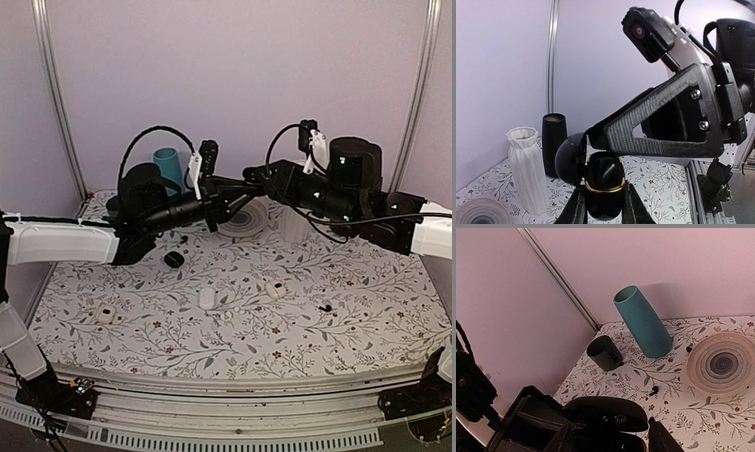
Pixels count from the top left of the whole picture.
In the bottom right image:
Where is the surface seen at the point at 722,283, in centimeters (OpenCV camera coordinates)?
(31.6, -15.1, 46.9)

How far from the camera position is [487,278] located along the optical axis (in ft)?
1.987

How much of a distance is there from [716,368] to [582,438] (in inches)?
16.68

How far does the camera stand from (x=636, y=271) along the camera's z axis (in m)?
0.600

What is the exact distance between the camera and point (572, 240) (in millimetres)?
628

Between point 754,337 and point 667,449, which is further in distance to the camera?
point 754,337

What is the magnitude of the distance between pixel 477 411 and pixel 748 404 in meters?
0.455

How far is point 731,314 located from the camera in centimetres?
52.5

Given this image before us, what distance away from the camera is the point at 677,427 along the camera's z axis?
15.90 inches

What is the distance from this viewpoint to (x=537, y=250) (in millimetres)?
720

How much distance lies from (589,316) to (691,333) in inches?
19.15

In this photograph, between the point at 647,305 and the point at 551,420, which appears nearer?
the point at 551,420

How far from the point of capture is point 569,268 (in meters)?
0.750

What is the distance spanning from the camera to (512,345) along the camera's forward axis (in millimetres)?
685

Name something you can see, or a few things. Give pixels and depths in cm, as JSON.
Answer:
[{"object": "teal vase", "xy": [643, 322], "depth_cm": 51.2}, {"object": "dark mug", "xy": [605, 353], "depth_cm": 60.6}, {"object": "black earbud", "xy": [654, 390], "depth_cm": 50.9}, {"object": "case", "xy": [608, 421], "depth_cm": 10.9}, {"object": "striped plate", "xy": [723, 363], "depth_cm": 43.2}]

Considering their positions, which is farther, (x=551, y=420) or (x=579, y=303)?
(x=579, y=303)

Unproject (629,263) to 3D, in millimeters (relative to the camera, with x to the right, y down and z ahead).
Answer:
(72, -236, 591)

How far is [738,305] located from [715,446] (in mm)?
388
